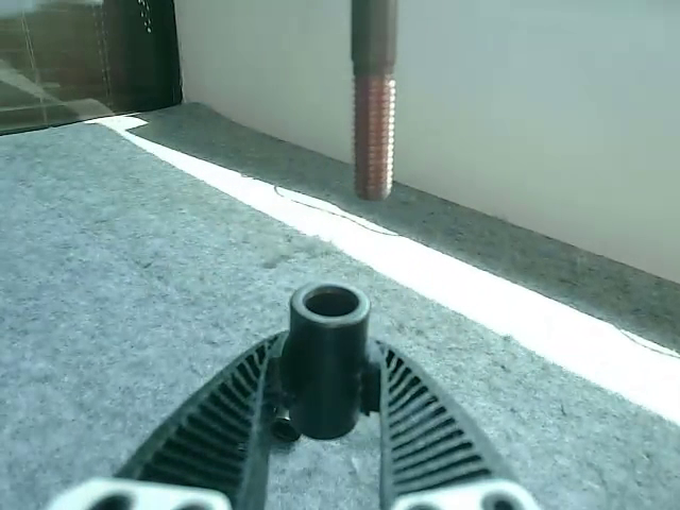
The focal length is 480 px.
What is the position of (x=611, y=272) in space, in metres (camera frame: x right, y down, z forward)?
(0.227, 0.015, 0.423)

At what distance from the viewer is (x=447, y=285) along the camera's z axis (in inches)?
15.18

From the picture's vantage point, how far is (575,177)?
1.436 ft

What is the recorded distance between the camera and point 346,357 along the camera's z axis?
0.103 metres

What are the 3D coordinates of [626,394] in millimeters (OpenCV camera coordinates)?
(171, 87, 300)

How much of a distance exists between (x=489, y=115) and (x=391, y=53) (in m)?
0.396

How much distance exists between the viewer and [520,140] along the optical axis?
17.92 inches

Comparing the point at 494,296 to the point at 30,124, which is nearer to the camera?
the point at 494,296

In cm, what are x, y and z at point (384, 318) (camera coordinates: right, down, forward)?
(2.3, 4.5, 34.2)

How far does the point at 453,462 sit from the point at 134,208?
0.436 meters

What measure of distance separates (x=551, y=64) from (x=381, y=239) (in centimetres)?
21.0

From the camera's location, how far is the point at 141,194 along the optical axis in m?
0.474

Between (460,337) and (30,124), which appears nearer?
(460,337)

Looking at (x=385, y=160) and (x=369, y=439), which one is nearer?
(x=385, y=160)

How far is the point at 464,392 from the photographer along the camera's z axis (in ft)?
0.948

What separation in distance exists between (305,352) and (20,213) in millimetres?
433

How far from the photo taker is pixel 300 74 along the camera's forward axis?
1.929ft

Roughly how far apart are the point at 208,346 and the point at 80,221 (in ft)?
0.679

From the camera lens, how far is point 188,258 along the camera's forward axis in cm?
38.5

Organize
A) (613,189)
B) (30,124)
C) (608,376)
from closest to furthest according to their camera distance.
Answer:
(608,376)
(613,189)
(30,124)

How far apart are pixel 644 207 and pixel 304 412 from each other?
408 mm

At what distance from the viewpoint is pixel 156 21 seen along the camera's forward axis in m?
0.679

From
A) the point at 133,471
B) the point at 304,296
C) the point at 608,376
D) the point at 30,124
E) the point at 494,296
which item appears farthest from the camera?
the point at 30,124
